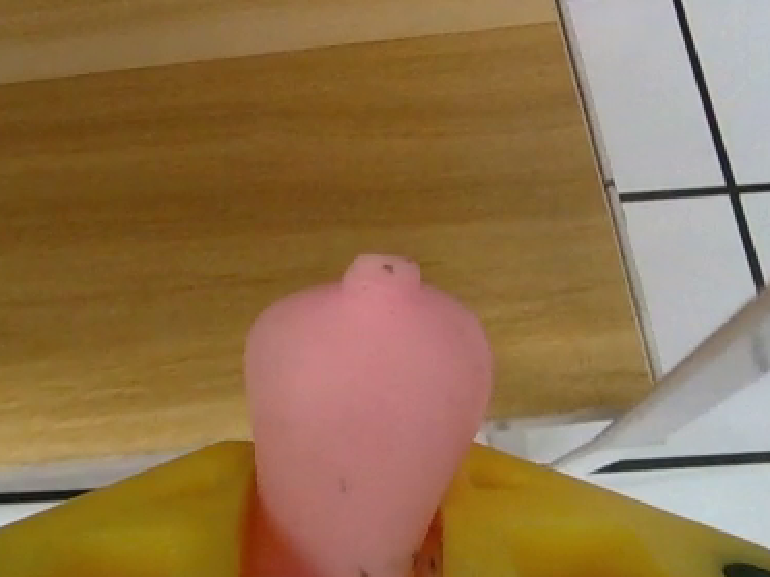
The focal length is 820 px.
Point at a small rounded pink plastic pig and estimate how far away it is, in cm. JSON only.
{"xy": [369, 365], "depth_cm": 7.8}
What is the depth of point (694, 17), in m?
0.357
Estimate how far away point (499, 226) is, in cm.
14.7
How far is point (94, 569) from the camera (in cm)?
7.1
